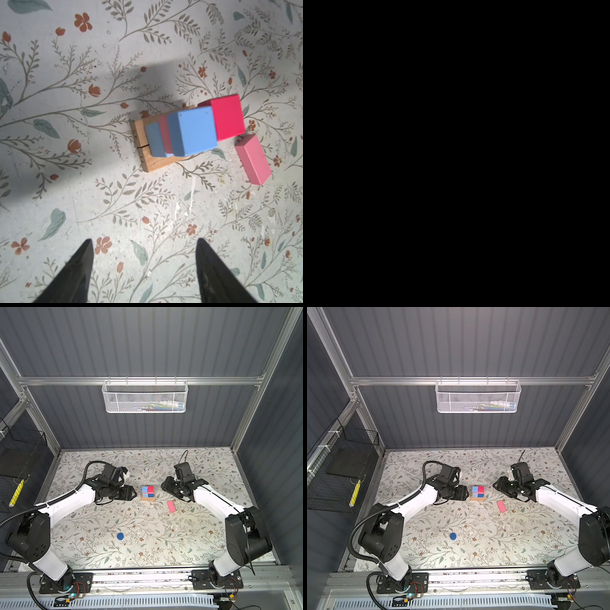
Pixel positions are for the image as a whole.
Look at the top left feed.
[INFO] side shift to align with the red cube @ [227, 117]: 6.5 cm to the right
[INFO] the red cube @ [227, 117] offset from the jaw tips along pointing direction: 6.4 cm
